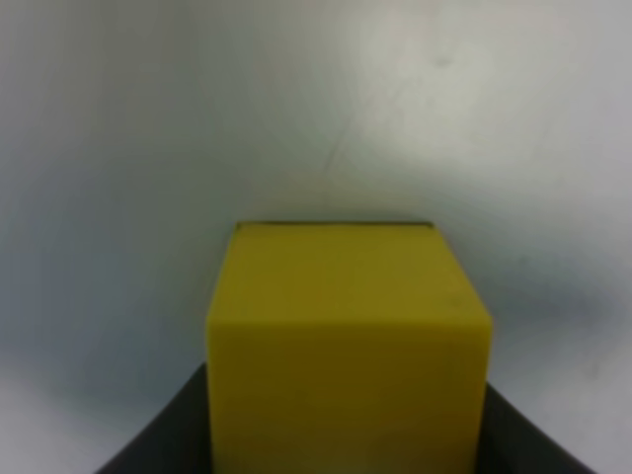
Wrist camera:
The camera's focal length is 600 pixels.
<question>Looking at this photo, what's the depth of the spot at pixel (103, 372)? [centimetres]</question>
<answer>Approx. 13.3 centimetres.</answer>
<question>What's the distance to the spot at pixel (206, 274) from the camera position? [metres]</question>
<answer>Approx. 0.124 metres.</answer>
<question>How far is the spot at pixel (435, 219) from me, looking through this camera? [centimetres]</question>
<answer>Approx. 12.1 centimetres.</answer>
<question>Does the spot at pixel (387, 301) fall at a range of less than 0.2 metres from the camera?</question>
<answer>Yes.</answer>
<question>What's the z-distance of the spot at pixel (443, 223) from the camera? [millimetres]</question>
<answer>Approx. 122 millimetres.</answer>
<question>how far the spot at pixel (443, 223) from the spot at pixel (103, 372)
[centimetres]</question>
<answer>Approx. 8.1 centimetres.</answer>
